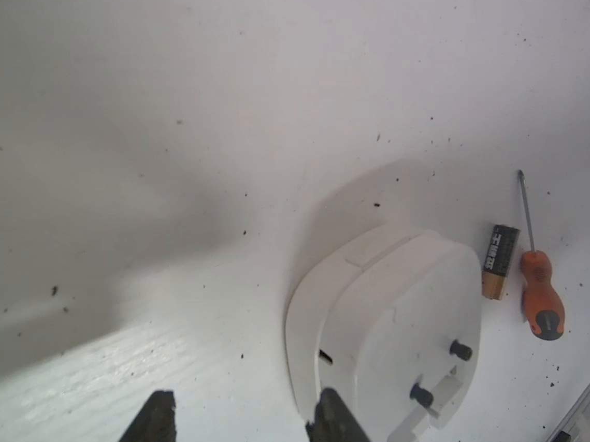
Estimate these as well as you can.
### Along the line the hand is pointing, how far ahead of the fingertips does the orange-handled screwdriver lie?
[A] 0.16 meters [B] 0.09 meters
[A]

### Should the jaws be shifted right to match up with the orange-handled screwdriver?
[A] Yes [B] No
[A]

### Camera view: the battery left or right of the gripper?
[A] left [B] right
[B]

